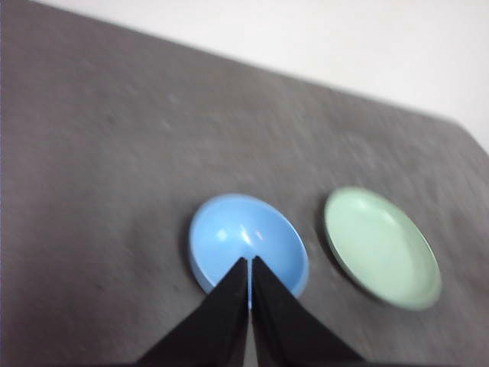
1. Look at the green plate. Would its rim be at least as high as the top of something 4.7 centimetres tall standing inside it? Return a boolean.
false
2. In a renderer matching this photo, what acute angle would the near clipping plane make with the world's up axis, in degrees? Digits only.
42
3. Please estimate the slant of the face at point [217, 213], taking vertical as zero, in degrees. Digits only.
26
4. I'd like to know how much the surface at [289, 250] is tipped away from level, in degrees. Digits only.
59
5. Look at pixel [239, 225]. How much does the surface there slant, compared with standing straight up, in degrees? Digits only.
36
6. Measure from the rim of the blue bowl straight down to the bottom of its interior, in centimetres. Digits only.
4.3
